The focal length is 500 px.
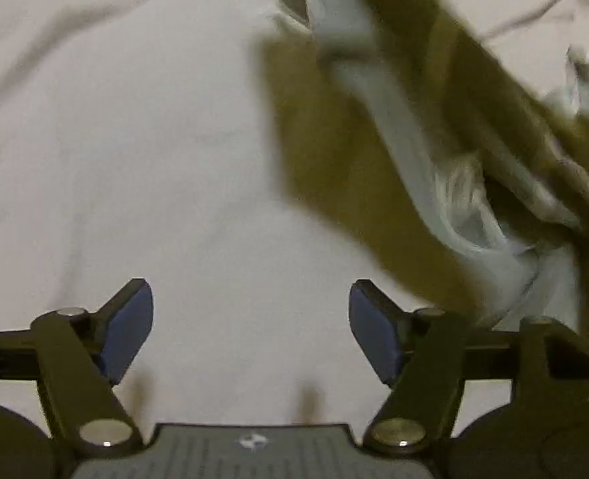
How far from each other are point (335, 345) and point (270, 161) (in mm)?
100

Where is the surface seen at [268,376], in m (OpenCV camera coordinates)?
(-0.011, 0.062, 0.223)

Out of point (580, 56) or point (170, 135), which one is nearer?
point (170, 135)

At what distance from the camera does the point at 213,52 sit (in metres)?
0.282

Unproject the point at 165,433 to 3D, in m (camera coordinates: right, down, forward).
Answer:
(-0.017, 0.027, 0.065)

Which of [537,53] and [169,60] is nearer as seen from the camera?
[169,60]

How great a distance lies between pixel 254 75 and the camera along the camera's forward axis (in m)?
0.282

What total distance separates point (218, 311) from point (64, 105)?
0.446ft

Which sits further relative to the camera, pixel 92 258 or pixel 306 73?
pixel 306 73

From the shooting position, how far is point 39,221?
215 millimetres

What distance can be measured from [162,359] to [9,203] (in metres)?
0.105

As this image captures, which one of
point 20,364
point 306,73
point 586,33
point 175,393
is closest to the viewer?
point 20,364

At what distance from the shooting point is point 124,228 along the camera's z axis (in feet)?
0.740

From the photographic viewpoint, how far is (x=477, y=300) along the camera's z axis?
0.882ft

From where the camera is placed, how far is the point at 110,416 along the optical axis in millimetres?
68

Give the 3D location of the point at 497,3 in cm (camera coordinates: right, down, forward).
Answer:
(19.1, -21.1, 39.7)

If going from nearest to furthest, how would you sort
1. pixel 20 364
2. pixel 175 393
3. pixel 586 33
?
pixel 20 364
pixel 175 393
pixel 586 33

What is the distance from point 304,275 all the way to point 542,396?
17.8 centimetres

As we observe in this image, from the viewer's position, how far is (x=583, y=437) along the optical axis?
0.194ft

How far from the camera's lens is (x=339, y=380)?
0.764ft

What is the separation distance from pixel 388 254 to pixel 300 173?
0.207 feet

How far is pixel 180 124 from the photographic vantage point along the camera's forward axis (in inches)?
10.04

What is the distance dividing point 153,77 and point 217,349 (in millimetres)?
153
